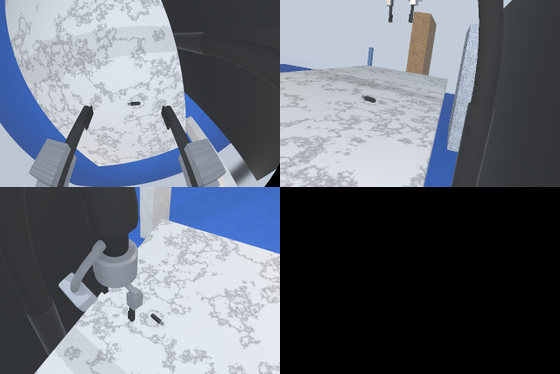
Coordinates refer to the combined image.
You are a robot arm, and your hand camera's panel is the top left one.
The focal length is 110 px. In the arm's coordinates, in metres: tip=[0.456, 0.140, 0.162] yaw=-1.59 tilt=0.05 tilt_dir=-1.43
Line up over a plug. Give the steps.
Plug: at (134, 103)
Spot straight below the gripper: (123, 62)
Offset right in the image ~ 0.039 m
Offset up in the image ~ -0.156 m
Image right, in the arm's axes = (cos(yaw), sin(yaw)) = (cos(-1.59), sin(-1.59)) = (-0.019, -1.000)
Image up, in the arm's axes = (-sin(yaw), cos(yaw)) = (1.000, -0.019)
Move = offset right * image right + offset up * image up = 0.039 * (-0.019, -1.000) + (-0.156) * (1.000, -0.019) = (-0.157, -0.036) m
Target = tip + move = (0.456, 0.140) + (-0.157, -0.036) = (0.299, 0.104) m
Length of the move = sqrt((-0.157)**2 + (-0.036)**2) = 0.161 m
Lined up before the move (within 0.02 m)? 0.161 >= 0.02, so no
